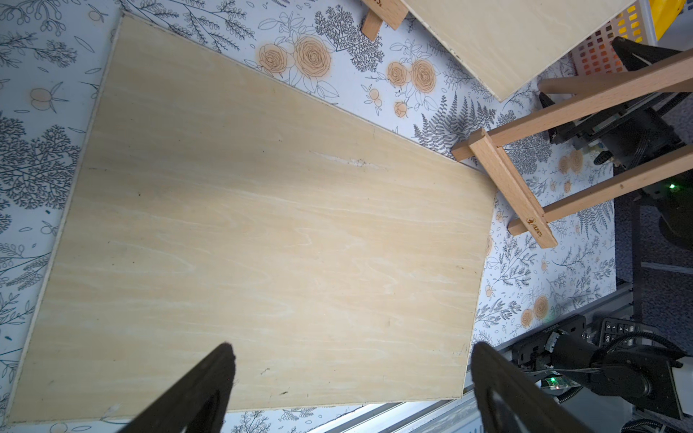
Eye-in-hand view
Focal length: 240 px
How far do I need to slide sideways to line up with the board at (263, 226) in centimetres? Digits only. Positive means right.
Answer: -8.5
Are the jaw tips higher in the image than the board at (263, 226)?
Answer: no
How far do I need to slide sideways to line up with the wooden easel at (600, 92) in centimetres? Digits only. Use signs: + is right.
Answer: +24.5
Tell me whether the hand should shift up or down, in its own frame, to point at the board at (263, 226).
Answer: down
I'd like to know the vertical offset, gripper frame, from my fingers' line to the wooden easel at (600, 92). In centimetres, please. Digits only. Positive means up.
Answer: +8.1
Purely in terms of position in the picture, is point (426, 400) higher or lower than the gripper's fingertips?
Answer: lower
